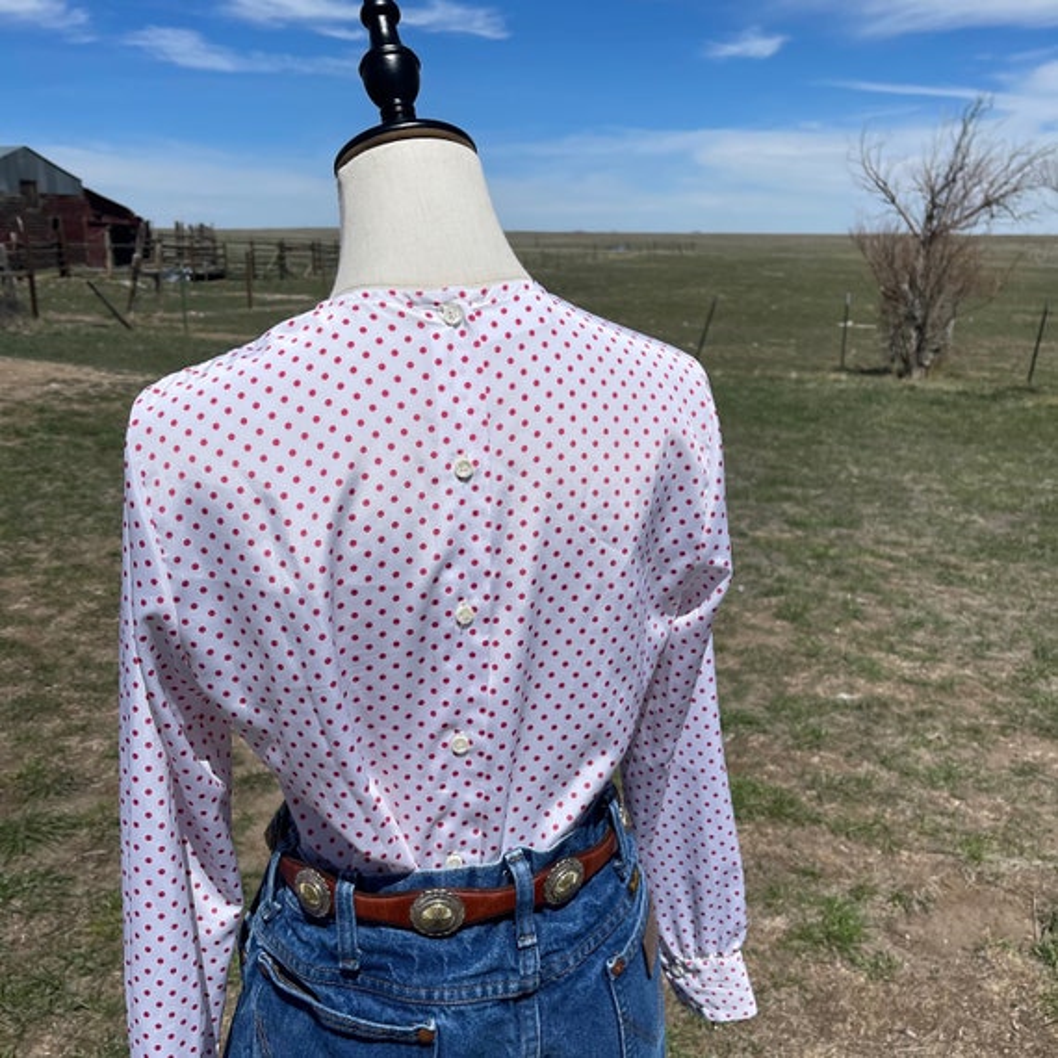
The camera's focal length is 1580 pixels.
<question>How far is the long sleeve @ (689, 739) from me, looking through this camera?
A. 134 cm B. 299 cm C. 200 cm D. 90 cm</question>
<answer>A</answer>
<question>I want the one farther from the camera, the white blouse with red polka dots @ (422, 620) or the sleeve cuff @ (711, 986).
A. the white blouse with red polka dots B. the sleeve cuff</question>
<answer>B</answer>
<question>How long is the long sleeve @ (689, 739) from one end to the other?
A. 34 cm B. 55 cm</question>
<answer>B</answer>
